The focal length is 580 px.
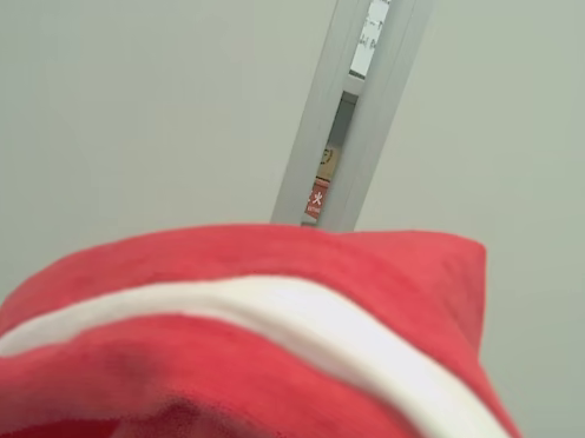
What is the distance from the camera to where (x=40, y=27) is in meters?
0.469

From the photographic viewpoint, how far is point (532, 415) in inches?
27.65

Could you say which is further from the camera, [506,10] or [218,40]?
[506,10]

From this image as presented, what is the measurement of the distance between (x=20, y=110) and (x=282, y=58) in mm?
226

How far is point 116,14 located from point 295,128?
18.1cm

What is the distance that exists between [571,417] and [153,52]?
662 millimetres

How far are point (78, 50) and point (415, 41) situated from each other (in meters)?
0.304

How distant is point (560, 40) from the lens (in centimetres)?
60.1

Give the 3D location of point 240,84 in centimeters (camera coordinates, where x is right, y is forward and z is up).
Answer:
(-4.6, 52.6, 12.0)

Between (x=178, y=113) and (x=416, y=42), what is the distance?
23.6cm

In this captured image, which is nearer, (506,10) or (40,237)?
(40,237)

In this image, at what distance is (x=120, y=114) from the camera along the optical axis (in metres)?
0.501

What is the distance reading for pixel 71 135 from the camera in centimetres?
49.4

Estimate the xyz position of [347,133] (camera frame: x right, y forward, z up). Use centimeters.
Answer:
(5.4, 57.0, 8.3)

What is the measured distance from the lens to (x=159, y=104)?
50.9 cm

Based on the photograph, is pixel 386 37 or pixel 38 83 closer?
pixel 38 83

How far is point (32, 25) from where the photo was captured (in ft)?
1.531

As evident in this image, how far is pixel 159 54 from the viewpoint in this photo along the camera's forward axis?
1.642ft

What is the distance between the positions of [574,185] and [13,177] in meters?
0.573

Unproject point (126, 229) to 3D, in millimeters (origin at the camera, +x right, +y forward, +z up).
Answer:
(-148, 520, -10)

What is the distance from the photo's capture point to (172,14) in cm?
49.6
